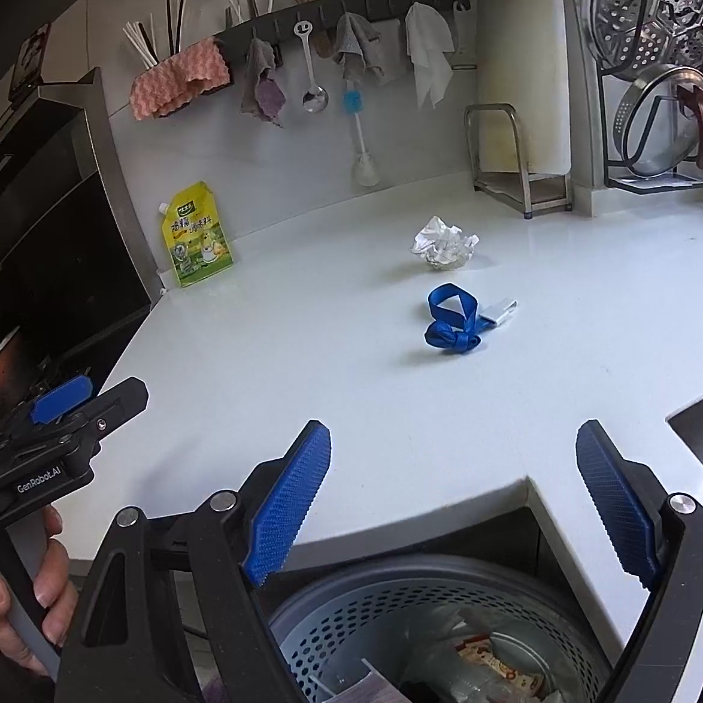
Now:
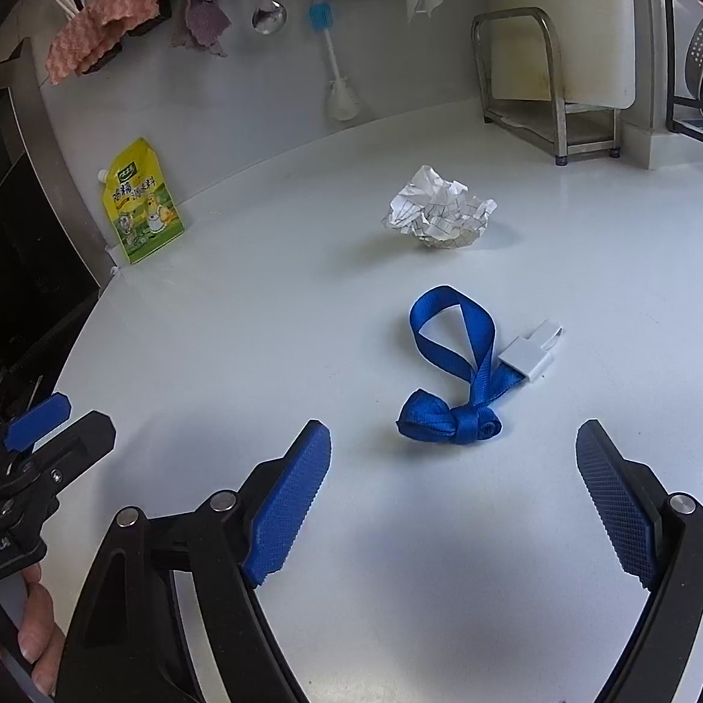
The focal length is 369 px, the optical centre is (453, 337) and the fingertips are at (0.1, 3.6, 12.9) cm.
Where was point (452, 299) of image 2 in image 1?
[453, 291]
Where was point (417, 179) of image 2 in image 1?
[431, 224]
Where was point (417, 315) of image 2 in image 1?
[431, 300]
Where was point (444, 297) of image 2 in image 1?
[447, 290]
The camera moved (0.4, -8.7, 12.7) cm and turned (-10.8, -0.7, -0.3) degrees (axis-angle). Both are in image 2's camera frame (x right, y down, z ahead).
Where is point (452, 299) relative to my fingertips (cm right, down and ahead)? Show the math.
Match in image 1: (453, 291)
Lens distortion: small
Corrected for the turn = (453, 291) rotated by (10.8, 0.7, 0.3) degrees = (458, 218)
Shift in y = 218 - 299 = -81 px
Pixels from centre = 218 - 337 = -119 px
Depth = (focal length * move down - pixels from centre * move ahead) / shift = (369 * (-8.7) - (-119) * 12.7) / (-81) = (-3210.3 - (-1511.3)) / (-81) = -1699 / (-81) = 21.0 cm
Right of the camera = (x - centre x) * depth / focal length = (452 - 453) * 21.0 / 369 = -0.1 cm
Down from the camera = (y - centre y) * depth / focal length = (299 - 337) * 21.0 / 369 = -2.2 cm
Offset = (right, down, depth) - fingertips = (-0.1, -2.2, 21.0) - (0.1, 3.6, 12.9) = (-0.2, -5.8, 8.1) cm
Is that point where the fingertips would close? no
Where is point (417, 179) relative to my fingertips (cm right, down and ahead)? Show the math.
Match in image 1: (431, 224)
Lens distortion: too large to triangulate
Estimated depth ~ 22.2 cm
Right of the camera ~ -2.3 cm
Down from the camera ~ -10.2 cm
Offset = (right, down, depth) - fingertips = (-2.3, -10.2, 22.2) - (0.1, 3.6, 12.9) = (-2.4, -13.8, 9.3) cm
Is that point where the fingertips would close? no
